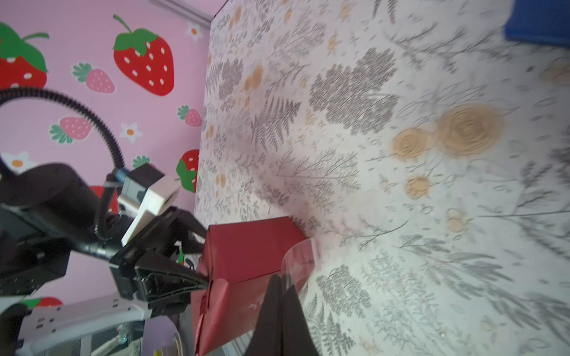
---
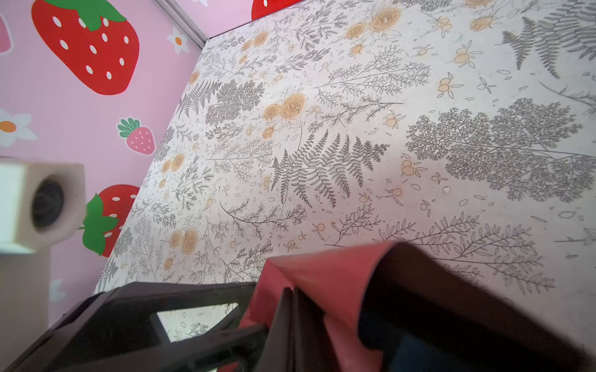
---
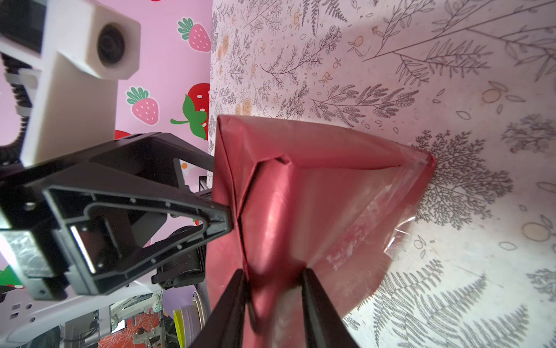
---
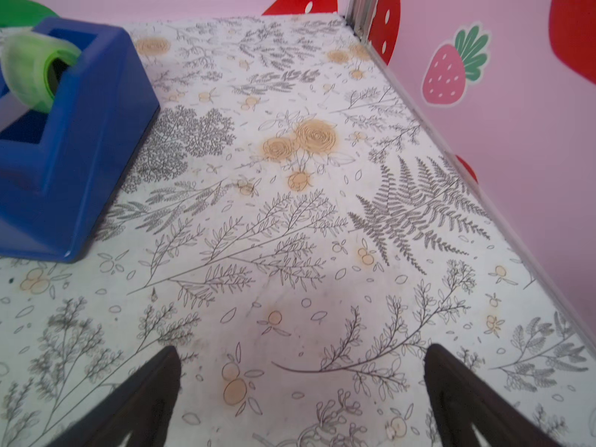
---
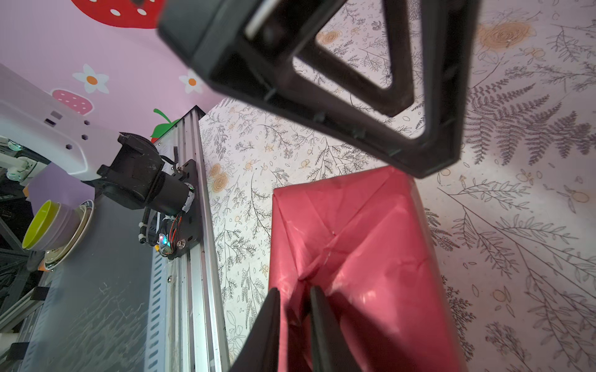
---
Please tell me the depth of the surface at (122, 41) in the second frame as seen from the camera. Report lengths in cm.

It's roughly 48.6 cm from the lens.

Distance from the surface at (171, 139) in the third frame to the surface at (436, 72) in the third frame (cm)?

About 19.8 cm apart.

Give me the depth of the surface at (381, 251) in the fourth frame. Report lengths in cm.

Estimated at 19.4 cm.

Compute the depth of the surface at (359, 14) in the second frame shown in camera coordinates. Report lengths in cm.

About 32.9 cm from the camera.

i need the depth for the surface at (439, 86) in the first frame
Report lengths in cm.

Roughly 17.4 cm.

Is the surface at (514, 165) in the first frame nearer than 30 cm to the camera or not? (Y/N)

Y.

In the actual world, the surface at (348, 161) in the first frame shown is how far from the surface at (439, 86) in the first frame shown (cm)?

~10.7 cm

